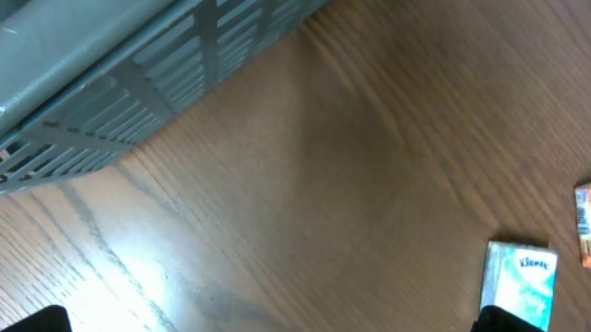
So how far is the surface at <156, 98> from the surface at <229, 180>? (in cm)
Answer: around 13.7 cm
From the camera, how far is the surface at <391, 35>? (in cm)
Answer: around 38.0 cm
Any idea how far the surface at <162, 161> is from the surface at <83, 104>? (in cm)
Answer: around 19.9 cm
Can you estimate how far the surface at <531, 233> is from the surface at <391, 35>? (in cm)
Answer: around 22.2 cm
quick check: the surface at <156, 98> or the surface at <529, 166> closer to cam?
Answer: the surface at <156, 98>
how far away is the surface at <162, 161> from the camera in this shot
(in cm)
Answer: around 34.1 cm
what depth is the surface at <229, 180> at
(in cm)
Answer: around 34.9 cm
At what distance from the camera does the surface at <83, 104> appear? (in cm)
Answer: around 14.6 cm
